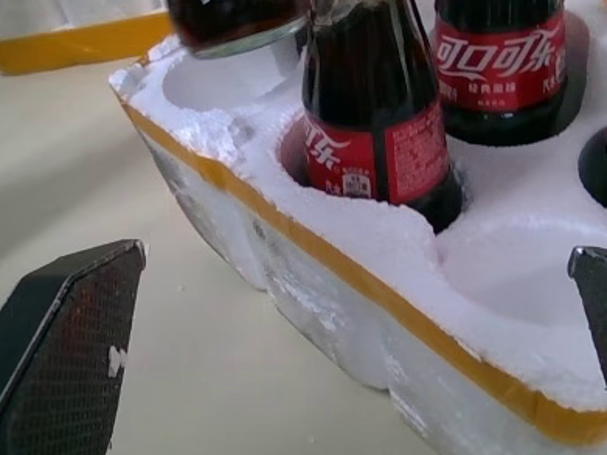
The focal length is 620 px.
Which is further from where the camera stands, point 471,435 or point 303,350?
point 303,350

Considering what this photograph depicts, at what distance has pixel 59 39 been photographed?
0.503 meters

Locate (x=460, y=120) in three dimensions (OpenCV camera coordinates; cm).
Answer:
(6.4, -4.4, 25.6)

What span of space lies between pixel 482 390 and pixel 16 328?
125mm

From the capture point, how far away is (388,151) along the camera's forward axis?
20.7 cm

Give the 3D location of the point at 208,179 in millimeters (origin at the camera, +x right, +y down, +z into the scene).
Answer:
(-38, -20, 247)

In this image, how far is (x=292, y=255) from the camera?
224 millimetres

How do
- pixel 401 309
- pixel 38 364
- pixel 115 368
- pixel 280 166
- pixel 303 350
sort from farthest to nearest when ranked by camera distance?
pixel 303 350
pixel 280 166
pixel 401 309
pixel 115 368
pixel 38 364

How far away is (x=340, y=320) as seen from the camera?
228mm

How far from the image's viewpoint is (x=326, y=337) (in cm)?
25.2

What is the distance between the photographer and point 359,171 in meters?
0.210

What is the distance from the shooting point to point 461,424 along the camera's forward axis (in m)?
0.189

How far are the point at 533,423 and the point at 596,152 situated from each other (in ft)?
0.430

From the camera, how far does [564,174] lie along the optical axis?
0.778 ft

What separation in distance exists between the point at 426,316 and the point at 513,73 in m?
0.121

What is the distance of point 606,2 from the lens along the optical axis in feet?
0.834

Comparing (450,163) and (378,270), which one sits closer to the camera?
(378,270)

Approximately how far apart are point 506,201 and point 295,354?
111 mm

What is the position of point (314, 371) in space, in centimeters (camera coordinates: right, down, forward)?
(0.5, 6.2, 26.4)

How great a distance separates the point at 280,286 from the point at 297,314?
14 millimetres

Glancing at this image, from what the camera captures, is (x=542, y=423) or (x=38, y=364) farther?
(x=542, y=423)

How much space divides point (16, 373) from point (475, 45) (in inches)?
8.47

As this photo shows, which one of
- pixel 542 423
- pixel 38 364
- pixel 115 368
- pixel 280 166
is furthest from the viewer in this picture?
pixel 280 166
